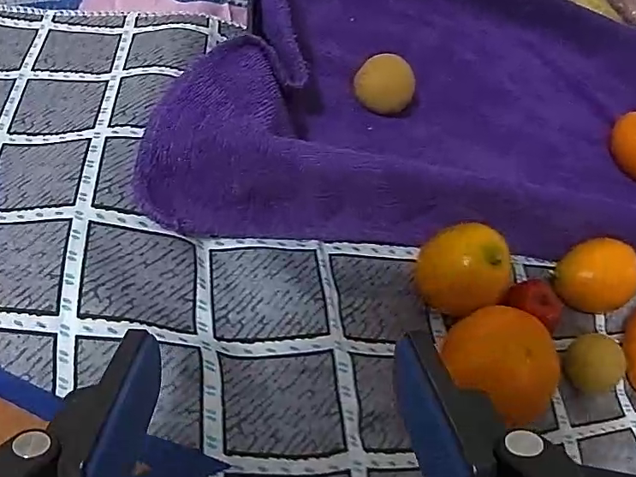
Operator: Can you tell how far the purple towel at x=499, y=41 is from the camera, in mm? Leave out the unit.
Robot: 311
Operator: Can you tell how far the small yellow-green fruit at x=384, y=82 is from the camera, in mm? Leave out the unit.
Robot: 219
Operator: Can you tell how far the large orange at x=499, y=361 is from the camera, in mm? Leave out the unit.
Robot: 140
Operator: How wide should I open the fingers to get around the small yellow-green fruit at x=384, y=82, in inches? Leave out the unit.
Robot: 1.1
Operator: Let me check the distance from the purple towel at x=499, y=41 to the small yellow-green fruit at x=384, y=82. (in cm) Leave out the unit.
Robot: 14.6
